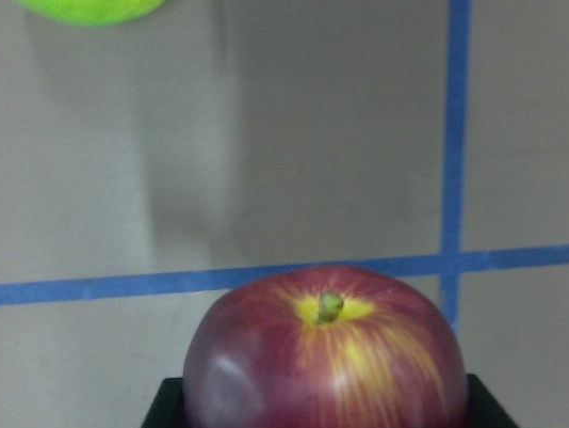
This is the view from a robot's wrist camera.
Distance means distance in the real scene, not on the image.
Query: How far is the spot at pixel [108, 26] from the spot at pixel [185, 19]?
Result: 3.3 cm
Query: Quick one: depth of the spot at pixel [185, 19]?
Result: 21.5 cm
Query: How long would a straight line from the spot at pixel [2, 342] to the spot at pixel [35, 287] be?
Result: 3.1 cm
